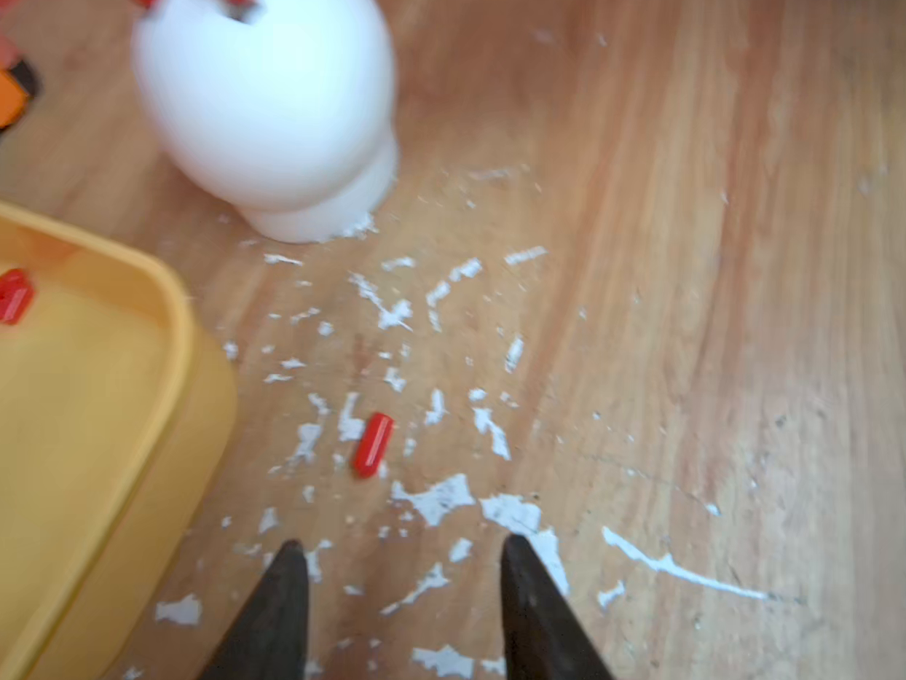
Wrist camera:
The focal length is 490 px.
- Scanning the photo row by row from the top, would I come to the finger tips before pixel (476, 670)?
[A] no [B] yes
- B
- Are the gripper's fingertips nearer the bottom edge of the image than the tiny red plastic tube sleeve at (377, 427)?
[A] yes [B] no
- A
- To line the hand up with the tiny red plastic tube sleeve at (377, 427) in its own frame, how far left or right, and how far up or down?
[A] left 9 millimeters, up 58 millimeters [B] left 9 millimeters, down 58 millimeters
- B
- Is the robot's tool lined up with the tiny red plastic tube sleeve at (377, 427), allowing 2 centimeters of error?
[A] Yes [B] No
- B
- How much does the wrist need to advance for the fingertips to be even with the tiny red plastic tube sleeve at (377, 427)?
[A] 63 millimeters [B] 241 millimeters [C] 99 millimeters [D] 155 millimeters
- C
